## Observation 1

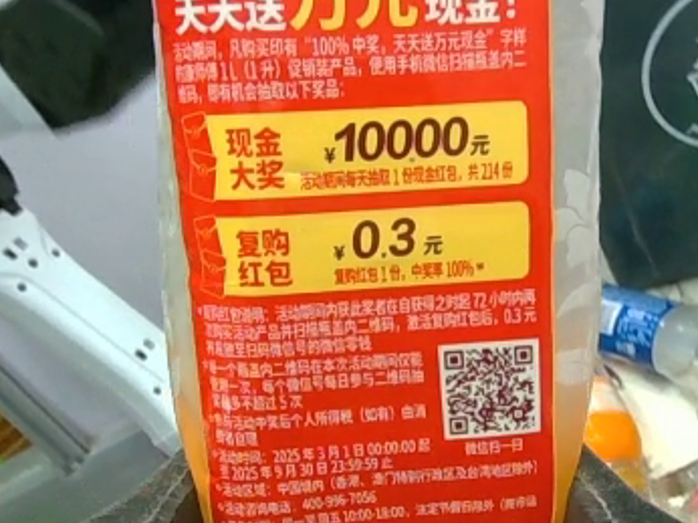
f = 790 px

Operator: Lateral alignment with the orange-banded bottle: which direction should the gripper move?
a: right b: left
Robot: a: right
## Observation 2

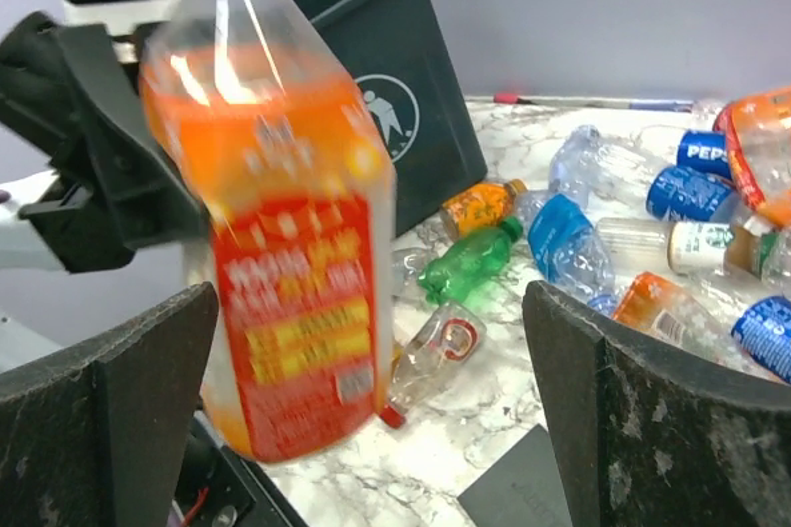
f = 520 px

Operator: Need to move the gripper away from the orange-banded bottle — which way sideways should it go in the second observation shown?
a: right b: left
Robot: a: right
